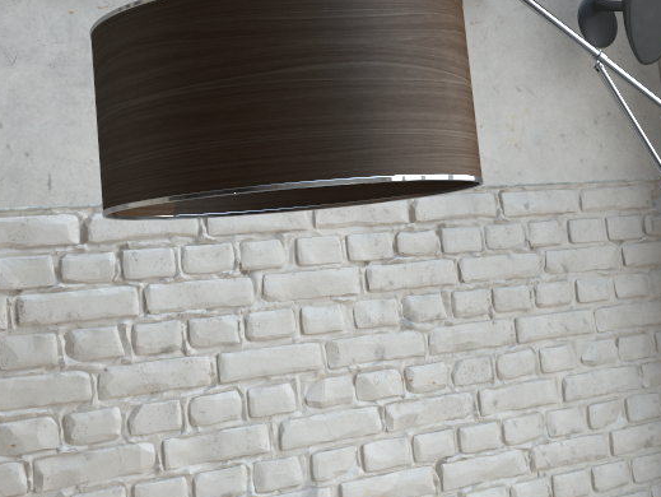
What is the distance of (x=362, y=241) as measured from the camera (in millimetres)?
2606

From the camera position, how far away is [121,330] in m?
2.28

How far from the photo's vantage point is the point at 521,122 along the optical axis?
9.49 ft

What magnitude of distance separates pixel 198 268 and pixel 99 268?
8.6 inches

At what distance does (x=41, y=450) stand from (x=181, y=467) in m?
0.30

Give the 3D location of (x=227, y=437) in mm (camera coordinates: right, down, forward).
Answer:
(-217, 391, 2389)

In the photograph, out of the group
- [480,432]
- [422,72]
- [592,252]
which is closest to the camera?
[422,72]

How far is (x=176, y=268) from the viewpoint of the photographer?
2347 mm

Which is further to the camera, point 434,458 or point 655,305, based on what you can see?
point 655,305

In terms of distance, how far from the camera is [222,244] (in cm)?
241

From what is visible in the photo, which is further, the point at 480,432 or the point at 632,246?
the point at 632,246

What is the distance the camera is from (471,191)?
9.19 feet

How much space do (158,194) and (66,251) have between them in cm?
84

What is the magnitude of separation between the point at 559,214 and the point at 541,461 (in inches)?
24.1

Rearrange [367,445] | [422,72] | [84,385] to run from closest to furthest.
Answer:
1. [422,72]
2. [84,385]
3. [367,445]

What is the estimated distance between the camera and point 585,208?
2995mm

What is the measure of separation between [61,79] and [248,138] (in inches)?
38.1

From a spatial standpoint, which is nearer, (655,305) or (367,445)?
(367,445)

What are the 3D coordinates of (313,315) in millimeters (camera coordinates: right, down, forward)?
(-38, 145, 2523)

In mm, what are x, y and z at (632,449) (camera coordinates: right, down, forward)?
(759, 501, 3012)

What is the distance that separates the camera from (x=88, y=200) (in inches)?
88.5

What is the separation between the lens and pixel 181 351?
2.35 m

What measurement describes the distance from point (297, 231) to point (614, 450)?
1.05 meters
